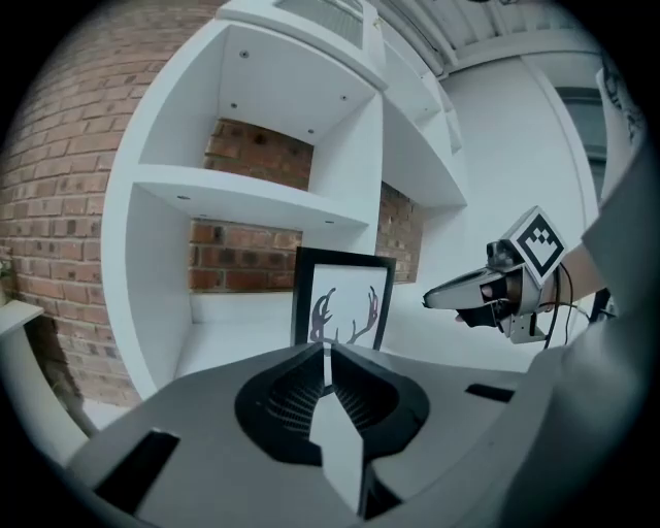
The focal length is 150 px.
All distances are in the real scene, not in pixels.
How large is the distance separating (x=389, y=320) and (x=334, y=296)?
38.9 centimetres

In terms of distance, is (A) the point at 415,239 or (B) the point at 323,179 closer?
(B) the point at 323,179

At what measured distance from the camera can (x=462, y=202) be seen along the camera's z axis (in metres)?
0.57

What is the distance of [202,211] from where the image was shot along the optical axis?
0.651 feet

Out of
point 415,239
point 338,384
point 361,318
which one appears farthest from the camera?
point 415,239

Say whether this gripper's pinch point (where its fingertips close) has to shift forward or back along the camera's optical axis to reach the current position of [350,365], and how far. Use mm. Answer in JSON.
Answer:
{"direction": "back", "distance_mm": 25}

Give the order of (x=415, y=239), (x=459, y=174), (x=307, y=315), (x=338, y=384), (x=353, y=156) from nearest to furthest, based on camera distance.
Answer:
(x=338, y=384), (x=307, y=315), (x=353, y=156), (x=459, y=174), (x=415, y=239)

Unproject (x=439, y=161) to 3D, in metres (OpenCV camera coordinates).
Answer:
(0.326, -0.303, 0.354)

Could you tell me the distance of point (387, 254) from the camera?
0.75 metres

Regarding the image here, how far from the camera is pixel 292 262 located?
0.48m

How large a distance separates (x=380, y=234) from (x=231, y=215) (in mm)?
619

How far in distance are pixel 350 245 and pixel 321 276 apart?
9.9 centimetres

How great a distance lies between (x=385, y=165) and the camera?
449 mm

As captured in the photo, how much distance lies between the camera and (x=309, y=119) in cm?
26.8

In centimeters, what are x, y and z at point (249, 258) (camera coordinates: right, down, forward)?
(-22.1, -1.6, 40.6)

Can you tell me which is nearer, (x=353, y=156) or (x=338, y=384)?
(x=338, y=384)

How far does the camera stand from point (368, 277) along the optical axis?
0.20 meters

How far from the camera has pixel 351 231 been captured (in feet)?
0.77

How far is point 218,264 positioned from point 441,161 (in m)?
0.69

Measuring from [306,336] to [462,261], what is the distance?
0.81 m

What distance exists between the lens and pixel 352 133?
23.2 centimetres

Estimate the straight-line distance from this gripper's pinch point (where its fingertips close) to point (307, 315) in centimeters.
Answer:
5.2

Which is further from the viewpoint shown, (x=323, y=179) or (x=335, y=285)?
(x=323, y=179)

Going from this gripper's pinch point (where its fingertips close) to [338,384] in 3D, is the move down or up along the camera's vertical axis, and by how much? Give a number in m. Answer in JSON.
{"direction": "down", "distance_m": 0.032}

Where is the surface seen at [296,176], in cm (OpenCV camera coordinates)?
(-10.0, -27.2, 44.4)

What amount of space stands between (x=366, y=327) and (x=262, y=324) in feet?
0.82

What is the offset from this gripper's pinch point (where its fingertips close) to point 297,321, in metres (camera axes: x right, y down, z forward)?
(-0.039, 0.003, 0.037)
